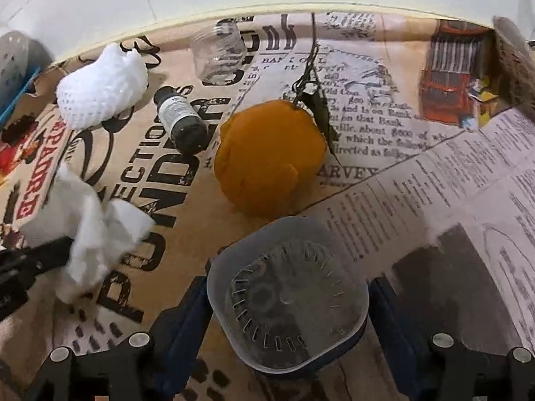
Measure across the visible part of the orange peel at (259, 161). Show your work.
True span ≈ 6.7 cm
Endpoints: (228, 199), (304, 109)
Apparent span = sqrt((304 - 228)^2 + (199 - 109)^2) = 118 px
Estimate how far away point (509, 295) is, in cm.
12.4
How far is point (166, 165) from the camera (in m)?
0.200
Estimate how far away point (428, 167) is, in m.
0.172
